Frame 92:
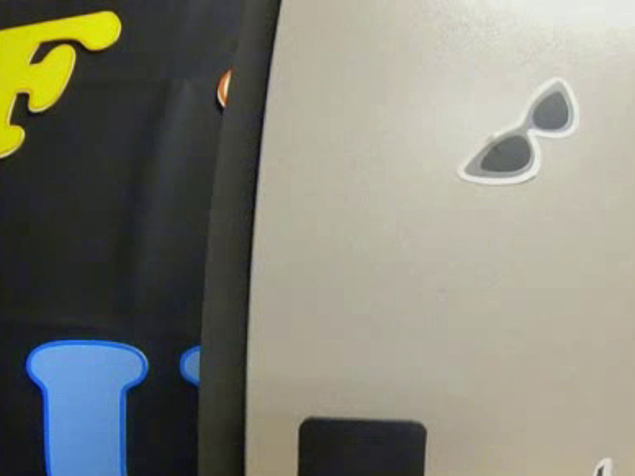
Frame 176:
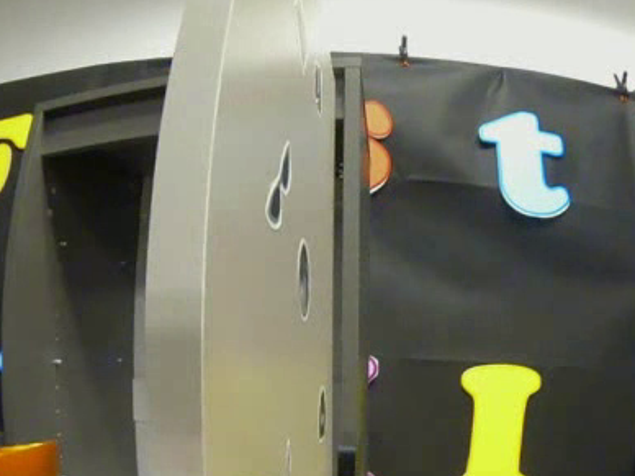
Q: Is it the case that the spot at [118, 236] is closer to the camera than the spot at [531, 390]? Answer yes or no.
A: yes
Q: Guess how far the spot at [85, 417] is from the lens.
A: around 21.4 inches
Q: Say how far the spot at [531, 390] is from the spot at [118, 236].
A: around 28.8 inches
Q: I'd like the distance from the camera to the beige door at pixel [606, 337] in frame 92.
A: around 5.7 inches
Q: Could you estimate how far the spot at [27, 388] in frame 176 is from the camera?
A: around 18.0 inches
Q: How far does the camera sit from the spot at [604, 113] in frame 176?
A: around 40.6 inches
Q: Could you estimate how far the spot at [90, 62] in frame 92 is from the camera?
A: around 27.8 inches
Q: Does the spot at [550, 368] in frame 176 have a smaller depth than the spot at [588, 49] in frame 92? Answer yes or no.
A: no
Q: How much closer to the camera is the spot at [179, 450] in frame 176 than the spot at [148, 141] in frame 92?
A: 21.7 inches
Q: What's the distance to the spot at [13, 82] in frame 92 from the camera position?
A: around 26.9 inches
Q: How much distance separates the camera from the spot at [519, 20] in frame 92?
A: around 7.5 inches
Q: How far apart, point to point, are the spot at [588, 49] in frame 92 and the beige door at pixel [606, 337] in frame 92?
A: around 5.2 inches
